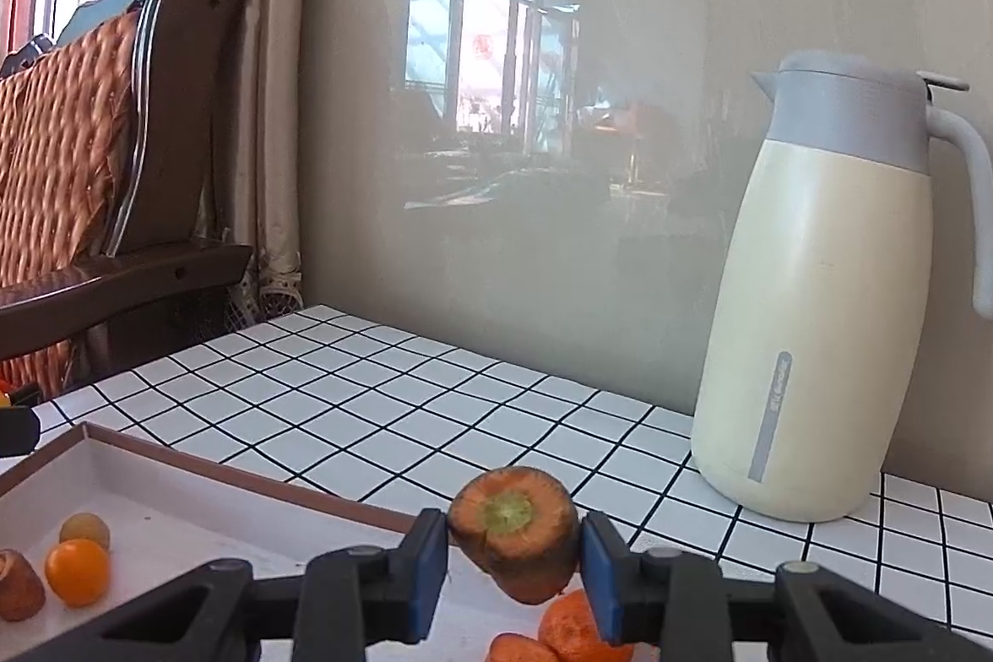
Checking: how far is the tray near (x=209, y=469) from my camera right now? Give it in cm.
28.1 centimetres

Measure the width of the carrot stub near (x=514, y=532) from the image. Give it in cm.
3.3 centimetres

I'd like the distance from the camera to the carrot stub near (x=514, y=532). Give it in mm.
136 millimetres

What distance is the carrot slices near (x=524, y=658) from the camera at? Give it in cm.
21.7 centimetres

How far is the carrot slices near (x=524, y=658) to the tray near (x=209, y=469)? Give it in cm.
17.6 centimetres

